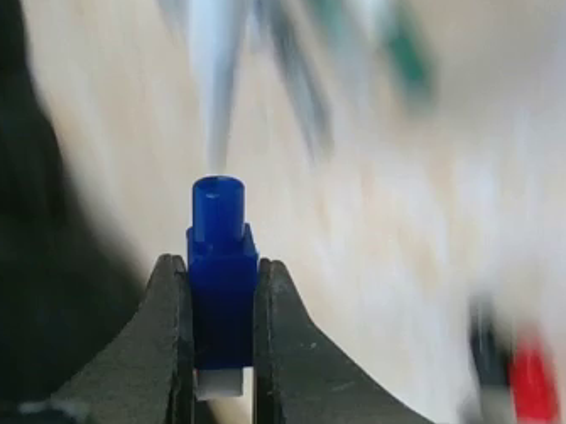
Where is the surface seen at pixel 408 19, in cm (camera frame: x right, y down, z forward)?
(4.2, -6.5, 24.9)

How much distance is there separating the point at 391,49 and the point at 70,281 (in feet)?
0.657

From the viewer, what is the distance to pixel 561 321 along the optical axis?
0.256 metres

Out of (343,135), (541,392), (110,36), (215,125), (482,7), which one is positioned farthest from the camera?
(110,36)

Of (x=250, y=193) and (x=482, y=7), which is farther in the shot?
(x=250, y=193)

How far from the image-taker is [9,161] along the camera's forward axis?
37.5cm

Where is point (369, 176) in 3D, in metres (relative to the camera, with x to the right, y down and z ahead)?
(0.032, -0.014, 0.283)

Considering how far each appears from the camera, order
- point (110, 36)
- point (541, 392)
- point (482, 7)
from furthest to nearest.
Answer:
point (110, 36), point (541, 392), point (482, 7)

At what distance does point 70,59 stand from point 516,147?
0.775ft

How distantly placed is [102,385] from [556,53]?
18.7 centimetres

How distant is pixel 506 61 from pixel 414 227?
73 mm

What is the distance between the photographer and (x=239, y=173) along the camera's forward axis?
326mm

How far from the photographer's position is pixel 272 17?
0.280m

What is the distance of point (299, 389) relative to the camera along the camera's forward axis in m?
0.083

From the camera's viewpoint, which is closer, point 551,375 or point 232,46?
point 551,375

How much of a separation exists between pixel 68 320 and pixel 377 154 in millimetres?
177

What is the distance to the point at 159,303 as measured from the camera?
4.59 inches

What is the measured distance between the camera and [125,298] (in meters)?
0.378

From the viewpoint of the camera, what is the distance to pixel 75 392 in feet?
0.271

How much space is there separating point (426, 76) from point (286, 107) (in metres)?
0.065

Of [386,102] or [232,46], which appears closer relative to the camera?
[386,102]

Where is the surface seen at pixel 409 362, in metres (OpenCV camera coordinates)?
(0.051, 0.061, 0.304)

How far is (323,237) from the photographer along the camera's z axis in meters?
0.309
